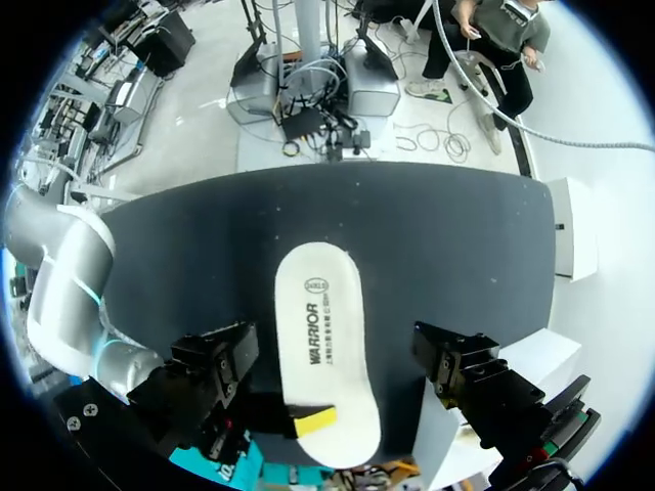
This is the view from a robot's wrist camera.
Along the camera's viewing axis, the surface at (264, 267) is 31.5 centimeters out.
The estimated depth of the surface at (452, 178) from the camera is 31.5 centimeters.
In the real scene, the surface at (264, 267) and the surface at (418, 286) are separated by 23.9 centimeters, point to point.
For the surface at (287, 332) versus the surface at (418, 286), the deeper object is the surface at (418, 286).
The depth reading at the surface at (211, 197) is 30.9 centimeters.
